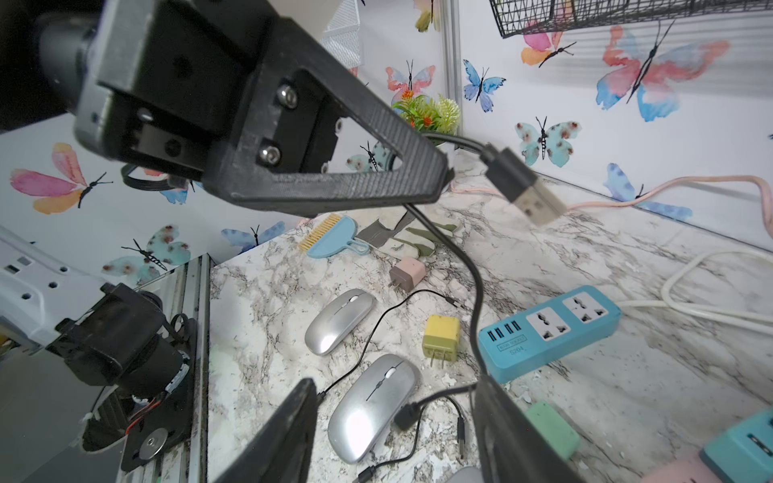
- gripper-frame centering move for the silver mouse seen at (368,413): left by 0.022 m; down by 0.192 m
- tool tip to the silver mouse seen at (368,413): 0.225 m
